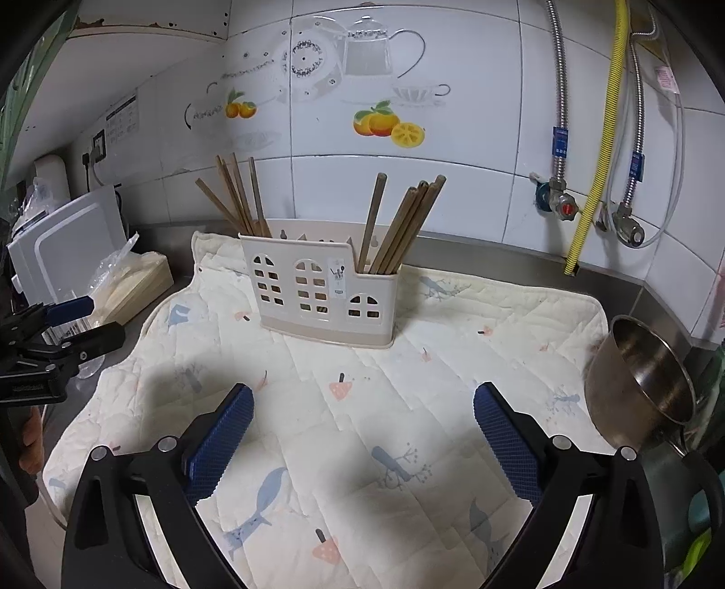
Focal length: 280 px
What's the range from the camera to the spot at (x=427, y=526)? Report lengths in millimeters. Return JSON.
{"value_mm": 173}
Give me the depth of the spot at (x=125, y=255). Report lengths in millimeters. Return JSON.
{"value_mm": 408}
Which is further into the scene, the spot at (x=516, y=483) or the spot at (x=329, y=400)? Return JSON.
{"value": "spot at (x=329, y=400)"}
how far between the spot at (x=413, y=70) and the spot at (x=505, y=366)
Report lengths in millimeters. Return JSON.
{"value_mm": 411}
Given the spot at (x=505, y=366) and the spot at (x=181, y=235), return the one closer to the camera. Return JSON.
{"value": "spot at (x=505, y=366)"}
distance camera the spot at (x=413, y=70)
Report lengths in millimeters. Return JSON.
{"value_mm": 264}
